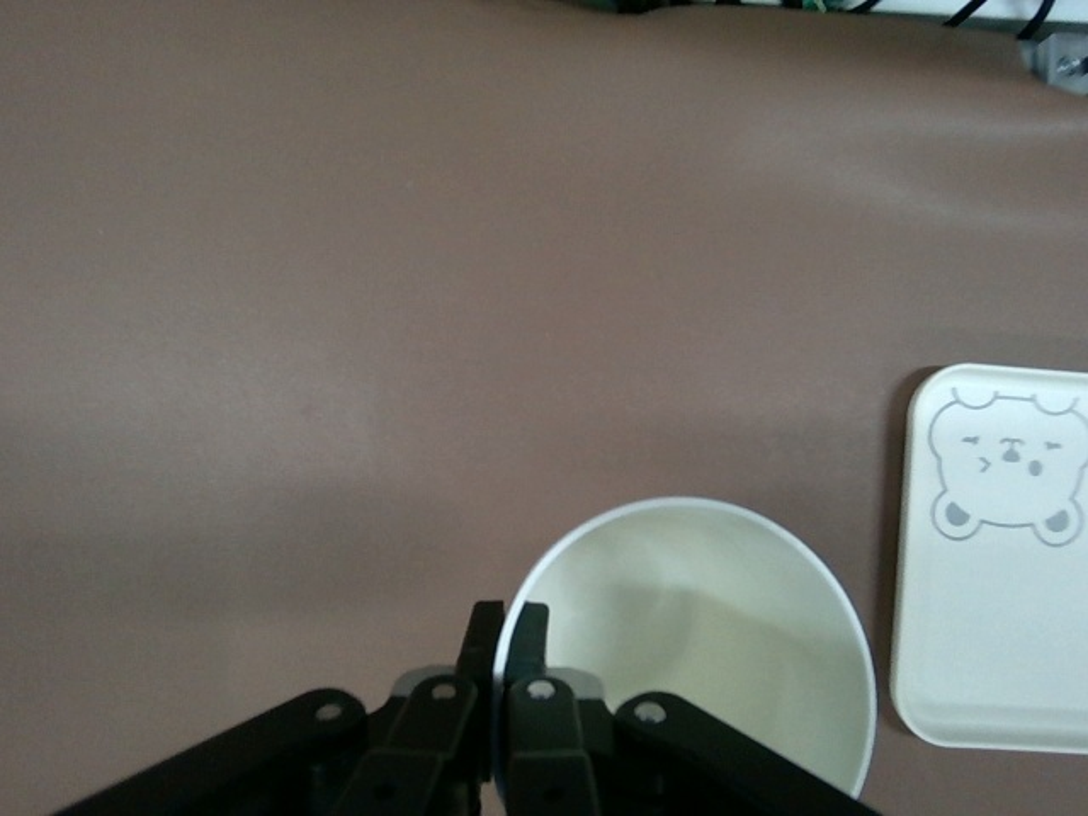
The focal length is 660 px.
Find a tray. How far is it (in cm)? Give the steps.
Position in the image: (991, 599)
Opposite edges: (989, 366), (989, 747)
Apparent size = 747 - 366 = 381 px
Actual size: about 22.1 cm
Distance from the camera = focal length * actual size / apparent size = 660 * 22.1 / 381 = 38.3 cm
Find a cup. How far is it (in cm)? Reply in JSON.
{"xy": [685, 595], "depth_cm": 19.9}
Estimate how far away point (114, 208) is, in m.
0.369
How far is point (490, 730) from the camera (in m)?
0.132
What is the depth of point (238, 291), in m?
0.372
